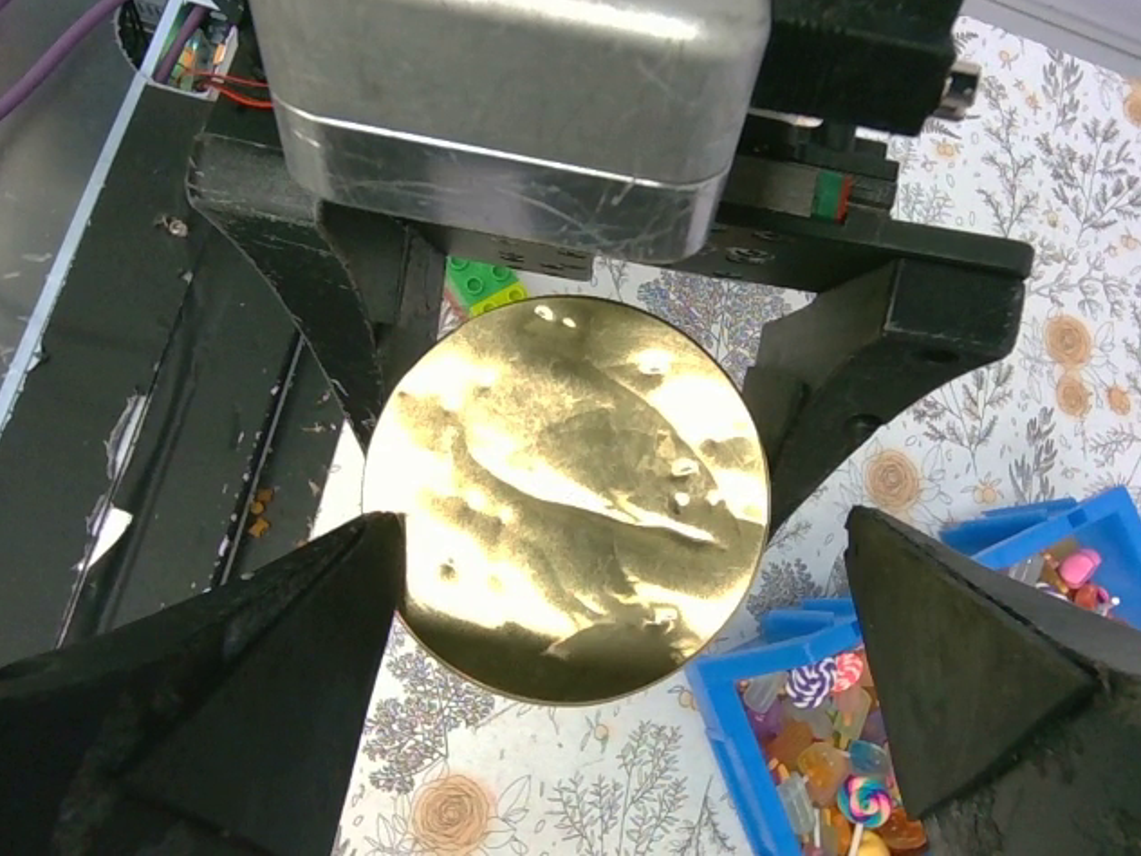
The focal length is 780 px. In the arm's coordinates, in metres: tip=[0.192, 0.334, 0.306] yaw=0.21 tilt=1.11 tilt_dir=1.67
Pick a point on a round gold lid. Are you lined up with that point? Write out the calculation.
Round gold lid: pixel (567, 463)
Going straight down, the gripper lands at: (613, 531)
Offset right in the picture ≈ -0.009 m
Offset up in the picture ≈ 0.013 m
Picture right, in the arm's axes = (cos(yaw), sin(yaw)) = (cos(0.21), sin(0.21)) = (0.978, 0.208)
Picture up, in the arm's axes = (-sin(yaw), cos(yaw)) = (-0.208, 0.978)
Move = offset right · picture right + offset up · picture up = -0.009 · (0.978, 0.208) + 0.013 · (-0.208, 0.978) = (-0.012, 0.011) m
New position = tip + move = (0.192, 0.334) + (-0.012, 0.011) = (0.180, 0.345) m
Distance to move = √((-0.012)² + 0.011²) = 0.016 m
Lined up (within 0.02 m)? 0.016 < 0.02, so yes
